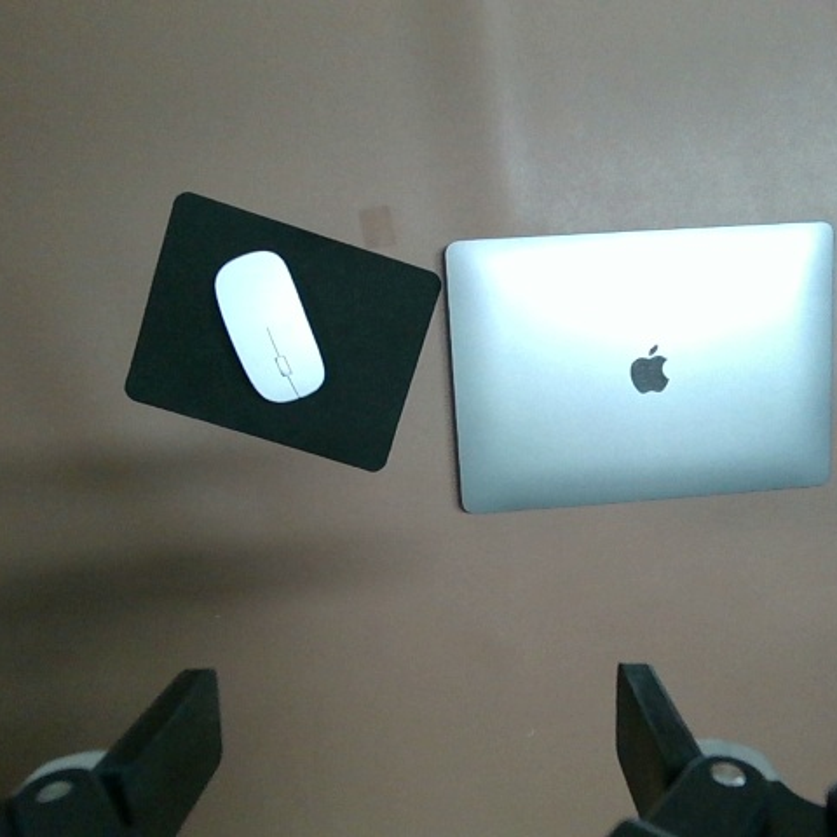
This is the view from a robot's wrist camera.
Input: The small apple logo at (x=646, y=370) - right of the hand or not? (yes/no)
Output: Yes.
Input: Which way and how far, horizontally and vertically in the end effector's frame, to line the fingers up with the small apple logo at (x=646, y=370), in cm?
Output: right by 15.2; up by 7.3
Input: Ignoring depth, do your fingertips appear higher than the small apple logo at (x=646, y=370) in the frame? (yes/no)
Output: No.
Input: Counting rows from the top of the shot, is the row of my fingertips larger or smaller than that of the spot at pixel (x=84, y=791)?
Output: Smaller.
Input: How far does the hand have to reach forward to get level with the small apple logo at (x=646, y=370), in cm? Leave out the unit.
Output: 37.1
